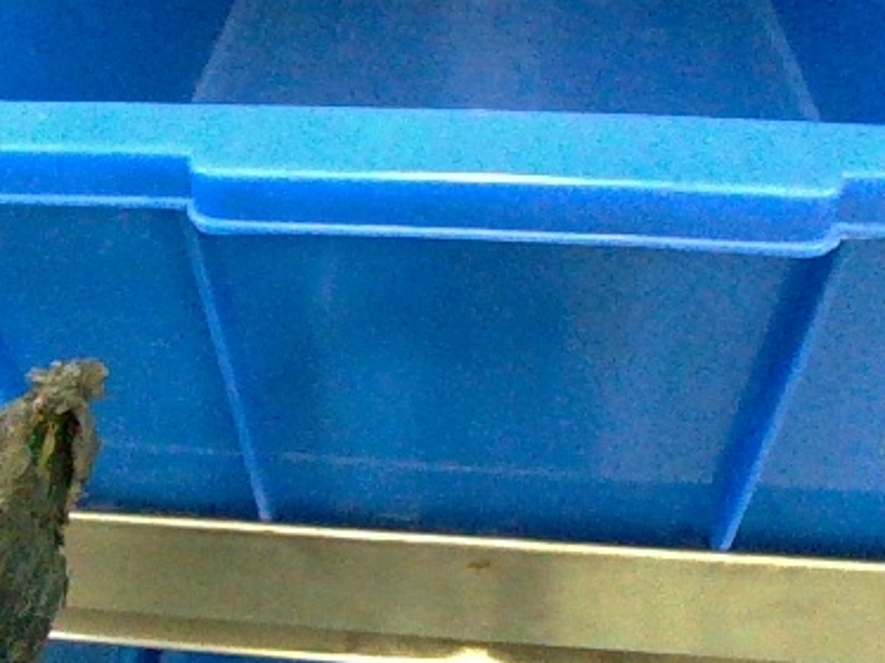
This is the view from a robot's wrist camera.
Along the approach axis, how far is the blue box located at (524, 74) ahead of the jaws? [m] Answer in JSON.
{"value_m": 0.392}

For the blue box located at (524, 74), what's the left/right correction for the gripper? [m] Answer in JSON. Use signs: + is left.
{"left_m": -0.054}

